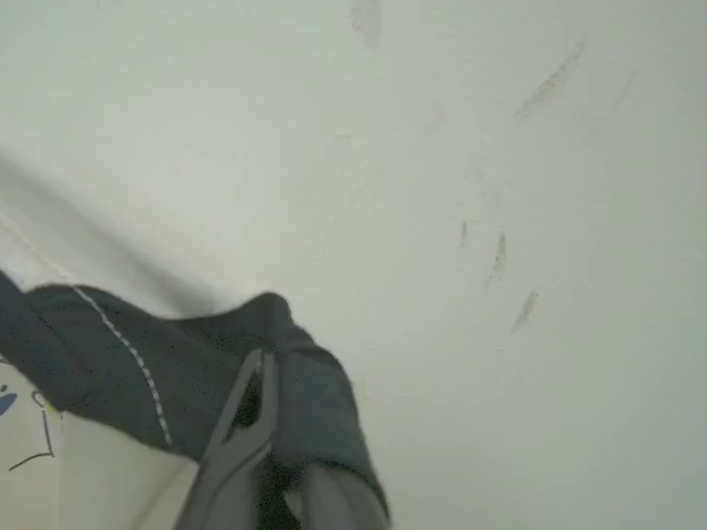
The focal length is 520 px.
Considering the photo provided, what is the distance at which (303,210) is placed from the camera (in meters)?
0.179

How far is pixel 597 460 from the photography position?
181mm

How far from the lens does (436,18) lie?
6.34 inches

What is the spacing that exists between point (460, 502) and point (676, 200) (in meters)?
0.124

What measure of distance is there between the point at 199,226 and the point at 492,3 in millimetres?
118

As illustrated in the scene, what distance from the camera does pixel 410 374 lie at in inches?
7.29

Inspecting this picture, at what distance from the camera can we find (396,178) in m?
0.172

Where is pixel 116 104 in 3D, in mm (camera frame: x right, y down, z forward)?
(-86, -59, 181)

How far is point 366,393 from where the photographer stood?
7.45 inches

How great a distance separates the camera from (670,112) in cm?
15.8

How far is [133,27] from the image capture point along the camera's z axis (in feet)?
0.572

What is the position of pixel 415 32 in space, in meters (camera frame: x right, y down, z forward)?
(0.018, -0.070, 0.162)

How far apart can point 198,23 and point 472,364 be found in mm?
148

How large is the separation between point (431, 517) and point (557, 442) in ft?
0.183

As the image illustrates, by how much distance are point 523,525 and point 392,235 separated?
117mm

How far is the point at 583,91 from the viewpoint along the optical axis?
0.160 meters

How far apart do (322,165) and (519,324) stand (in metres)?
0.083

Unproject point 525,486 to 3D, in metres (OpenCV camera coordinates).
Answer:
(0.061, 0.079, 0.187)
